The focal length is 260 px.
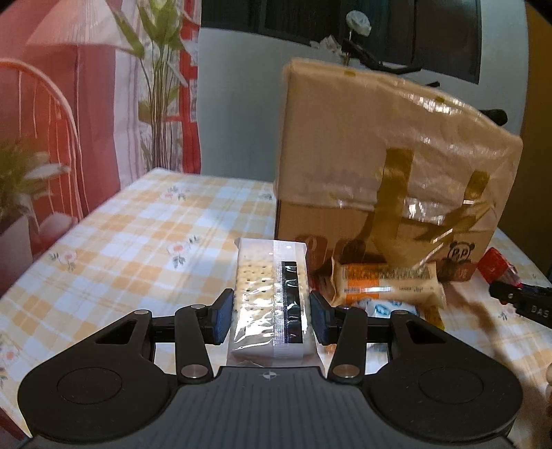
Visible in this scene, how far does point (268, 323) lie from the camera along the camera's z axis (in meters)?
0.124

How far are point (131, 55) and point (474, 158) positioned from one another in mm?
630

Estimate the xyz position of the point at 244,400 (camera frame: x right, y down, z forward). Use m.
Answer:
(-0.006, 0.038, 0.050)

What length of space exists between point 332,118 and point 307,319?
16.5 cm

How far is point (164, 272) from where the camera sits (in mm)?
276

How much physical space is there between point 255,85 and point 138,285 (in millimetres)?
1191

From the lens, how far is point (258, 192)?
0.486m

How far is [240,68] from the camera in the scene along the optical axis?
3.404 ft

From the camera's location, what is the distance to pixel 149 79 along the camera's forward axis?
1.611 ft

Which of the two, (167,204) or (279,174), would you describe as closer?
(279,174)

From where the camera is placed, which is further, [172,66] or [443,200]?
[172,66]

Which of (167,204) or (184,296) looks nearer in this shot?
(184,296)

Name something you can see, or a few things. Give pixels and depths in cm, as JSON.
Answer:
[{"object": "cardboard box", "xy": [390, 166], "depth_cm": 21.6}, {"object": "checked tablecloth", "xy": [131, 242], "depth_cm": 31.8}, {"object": "beige-orange packet", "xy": [386, 282], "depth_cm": 22.7}, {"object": "red curtain", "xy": [86, 114], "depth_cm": 34.3}]

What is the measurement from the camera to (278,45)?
1098 mm

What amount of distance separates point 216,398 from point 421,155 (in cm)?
24.9

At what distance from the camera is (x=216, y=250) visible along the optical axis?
0.320 m

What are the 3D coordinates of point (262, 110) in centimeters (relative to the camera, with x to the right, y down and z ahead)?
(-3.1, -64.0, 123.3)

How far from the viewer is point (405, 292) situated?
215 mm
